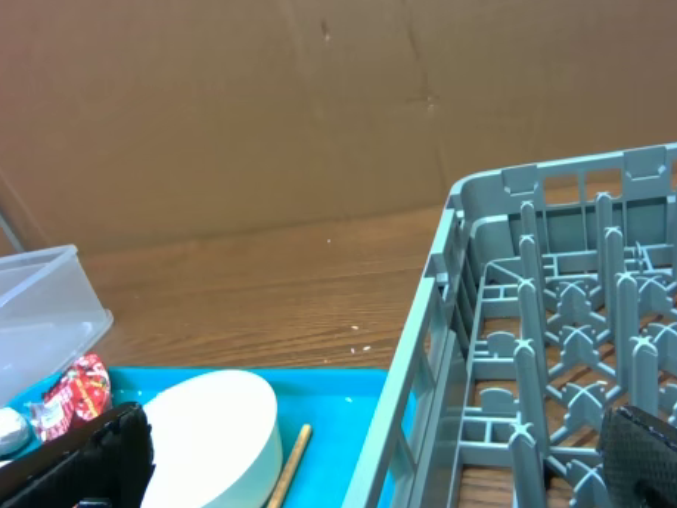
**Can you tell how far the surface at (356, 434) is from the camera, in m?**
0.326 meters.

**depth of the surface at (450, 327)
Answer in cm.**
31.0 centimeters.

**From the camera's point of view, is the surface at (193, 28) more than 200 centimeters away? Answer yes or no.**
No.

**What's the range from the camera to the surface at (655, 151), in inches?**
13.6 inches.

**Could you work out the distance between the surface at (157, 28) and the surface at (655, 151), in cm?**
60.6 centimeters.

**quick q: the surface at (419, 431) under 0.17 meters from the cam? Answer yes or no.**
No.

